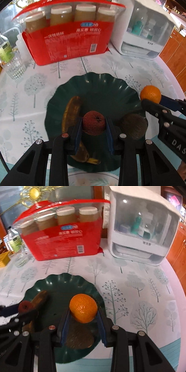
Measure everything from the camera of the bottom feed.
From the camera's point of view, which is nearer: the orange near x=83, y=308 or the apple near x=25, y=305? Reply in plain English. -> The orange is closer.
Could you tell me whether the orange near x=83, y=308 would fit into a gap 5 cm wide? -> Yes
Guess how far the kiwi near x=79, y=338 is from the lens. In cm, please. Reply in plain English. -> The kiwi near x=79, y=338 sits about 13.8 cm away.
